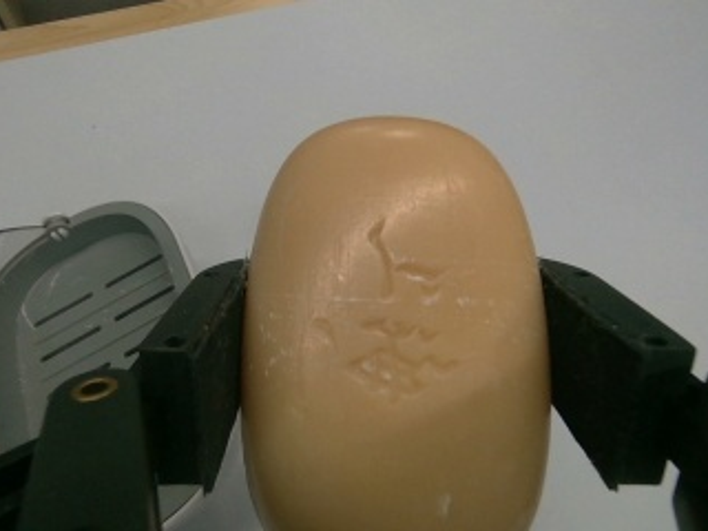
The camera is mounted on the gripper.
The image puts the tan soap bar at <397, 332> at a depth of 3.1 inches.
The camera sees the grey soap dish at <45, 332> at a depth of 7.3 inches.
distance from the spot at pixel <297, 74> to the tan soap bar at <397, 332> is roughly 11.7 inches
The distance separating the grey soap dish at <45, 332> and the spot at pixel <54, 259> is roughly 1.2 inches.
For the spot at pixel <129, 330> versus the spot at pixel <217, 58>, closer to the camera is the spot at pixel <129, 330>.
The spot at pixel <54, 259> lies at roughly 7.7 inches from the camera.
As far as I can tell, the spot at pixel <315, 158> is 3.6 inches from the camera.
The spot at pixel <47, 394> is at a depth of 6.8 inches.
